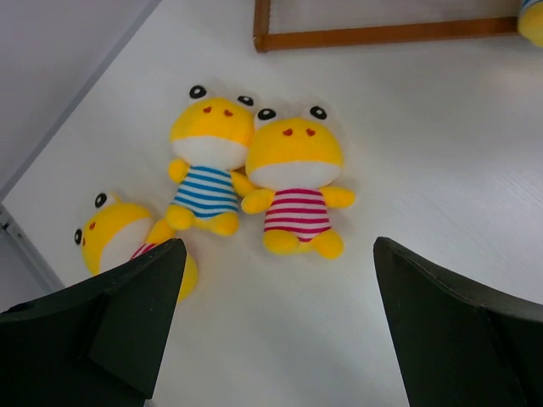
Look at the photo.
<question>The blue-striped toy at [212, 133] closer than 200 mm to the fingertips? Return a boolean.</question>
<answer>false</answer>
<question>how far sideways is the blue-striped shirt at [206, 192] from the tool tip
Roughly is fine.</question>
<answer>left: 92 mm</answer>
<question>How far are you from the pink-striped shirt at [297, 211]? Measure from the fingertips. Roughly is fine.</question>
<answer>249 mm</answer>
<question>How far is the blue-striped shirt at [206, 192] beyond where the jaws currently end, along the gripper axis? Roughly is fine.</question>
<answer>205 mm</answer>
